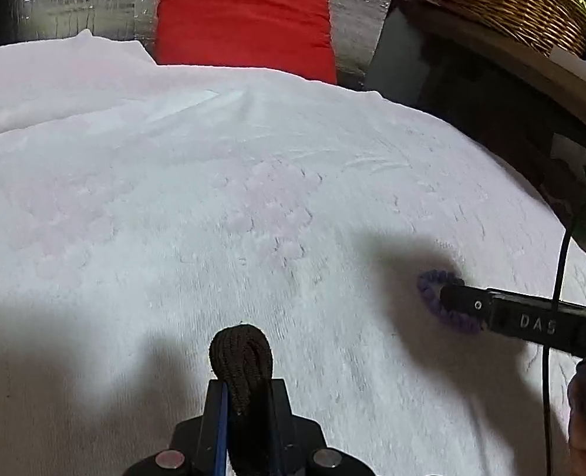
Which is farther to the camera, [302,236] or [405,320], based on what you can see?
[302,236]

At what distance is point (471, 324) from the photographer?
254 millimetres

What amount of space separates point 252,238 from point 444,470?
202mm

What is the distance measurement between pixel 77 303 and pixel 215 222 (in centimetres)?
11.8

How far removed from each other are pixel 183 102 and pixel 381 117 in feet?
1.068

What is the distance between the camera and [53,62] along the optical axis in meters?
0.399

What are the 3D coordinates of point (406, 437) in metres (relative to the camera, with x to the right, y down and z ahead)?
(0.067, 0.107, 0.172)

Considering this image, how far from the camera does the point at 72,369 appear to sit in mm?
155

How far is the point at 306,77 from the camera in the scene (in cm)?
74.2

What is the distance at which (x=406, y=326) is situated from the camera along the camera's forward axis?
0.235 m

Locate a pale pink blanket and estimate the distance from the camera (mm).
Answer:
(135, 199), 268 mm

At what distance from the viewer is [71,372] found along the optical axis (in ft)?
0.504

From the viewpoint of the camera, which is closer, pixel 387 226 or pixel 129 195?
pixel 129 195

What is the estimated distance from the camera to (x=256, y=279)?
234 mm

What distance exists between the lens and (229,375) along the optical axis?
4.50 inches

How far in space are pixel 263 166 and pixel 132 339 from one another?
0.214 meters

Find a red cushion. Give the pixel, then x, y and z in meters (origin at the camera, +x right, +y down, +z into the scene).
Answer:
(243,16), at (-0.085, -0.491, 0.679)

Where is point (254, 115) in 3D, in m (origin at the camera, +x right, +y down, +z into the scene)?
(-0.045, -0.159, 0.447)

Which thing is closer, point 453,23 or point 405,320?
point 405,320
